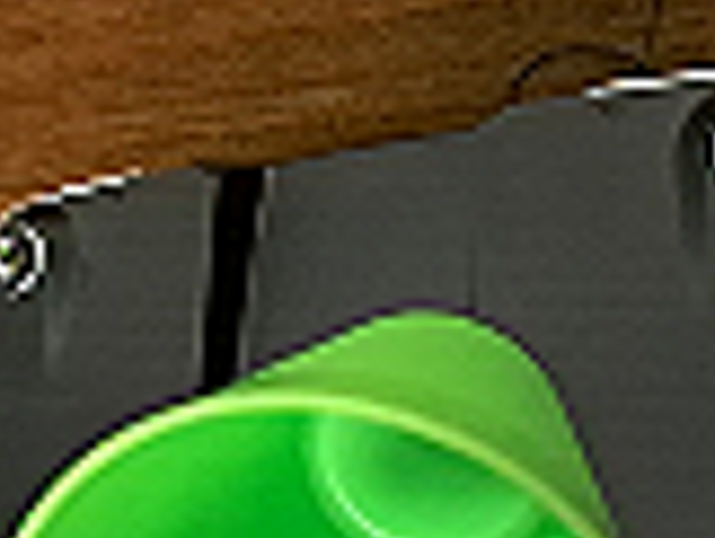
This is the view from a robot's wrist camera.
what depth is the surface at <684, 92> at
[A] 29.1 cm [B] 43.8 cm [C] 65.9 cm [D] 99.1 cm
B
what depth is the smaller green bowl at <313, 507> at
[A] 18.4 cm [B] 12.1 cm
A
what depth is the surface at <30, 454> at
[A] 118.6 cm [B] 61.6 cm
B
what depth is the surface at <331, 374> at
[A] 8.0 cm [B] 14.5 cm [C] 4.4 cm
B
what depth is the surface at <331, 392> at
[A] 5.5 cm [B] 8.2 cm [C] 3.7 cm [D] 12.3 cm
D
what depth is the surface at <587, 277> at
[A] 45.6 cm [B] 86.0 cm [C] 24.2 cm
A
